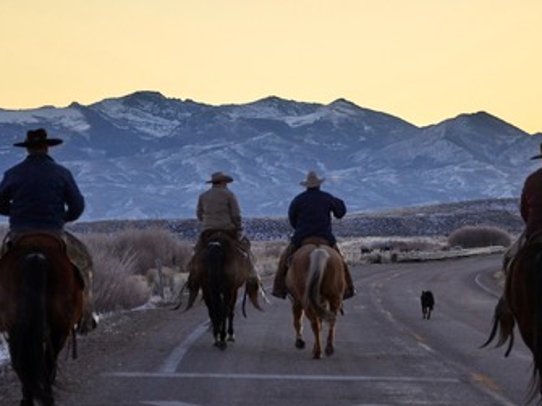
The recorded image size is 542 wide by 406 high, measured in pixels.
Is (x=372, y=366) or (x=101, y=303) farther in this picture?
(x=101, y=303)

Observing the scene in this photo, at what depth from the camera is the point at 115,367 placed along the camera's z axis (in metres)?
16.2

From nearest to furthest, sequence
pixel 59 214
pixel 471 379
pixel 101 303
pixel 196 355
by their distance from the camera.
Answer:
1. pixel 59 214
2. pixel 471 379
3. pixel 196 355
4. pixel 101 303

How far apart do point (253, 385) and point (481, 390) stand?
8.65 feet

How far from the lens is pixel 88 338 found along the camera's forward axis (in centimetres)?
2095

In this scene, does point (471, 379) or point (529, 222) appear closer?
point (529, 222)

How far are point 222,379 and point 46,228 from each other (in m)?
4.04

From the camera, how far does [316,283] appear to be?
17366mm

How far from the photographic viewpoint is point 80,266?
1200 cm

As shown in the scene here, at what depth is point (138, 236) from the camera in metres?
54.6

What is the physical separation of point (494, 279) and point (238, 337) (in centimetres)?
3003

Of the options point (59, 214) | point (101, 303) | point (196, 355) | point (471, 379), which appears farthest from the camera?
point (101, 303)

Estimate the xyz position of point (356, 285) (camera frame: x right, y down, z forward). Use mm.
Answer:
(2989, 2876, 42537)

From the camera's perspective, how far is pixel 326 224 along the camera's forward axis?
60.6 feet

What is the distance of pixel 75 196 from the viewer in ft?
39.6

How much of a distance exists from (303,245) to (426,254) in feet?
200

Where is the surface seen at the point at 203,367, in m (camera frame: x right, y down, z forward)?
(-0.90, 2.18, 16.14)

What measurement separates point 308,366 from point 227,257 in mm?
3248

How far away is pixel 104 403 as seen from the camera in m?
12.8

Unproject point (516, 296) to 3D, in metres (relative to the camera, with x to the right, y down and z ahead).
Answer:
(2.51, 0.96, 12.47)

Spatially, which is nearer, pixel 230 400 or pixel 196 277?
pixel 230 400

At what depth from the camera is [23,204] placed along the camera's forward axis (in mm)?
11721

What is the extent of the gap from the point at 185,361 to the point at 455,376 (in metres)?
3.83
